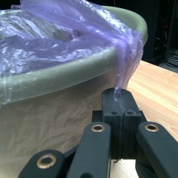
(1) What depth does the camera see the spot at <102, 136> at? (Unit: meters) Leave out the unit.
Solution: 0.064
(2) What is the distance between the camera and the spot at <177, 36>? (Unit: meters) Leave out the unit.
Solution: 1.641
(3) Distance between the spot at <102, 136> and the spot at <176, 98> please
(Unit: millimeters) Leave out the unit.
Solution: 335
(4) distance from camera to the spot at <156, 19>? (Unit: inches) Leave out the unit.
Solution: 54.4
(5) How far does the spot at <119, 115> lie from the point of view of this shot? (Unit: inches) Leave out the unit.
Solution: 3.0
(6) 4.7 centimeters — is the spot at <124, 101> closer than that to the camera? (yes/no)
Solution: No.
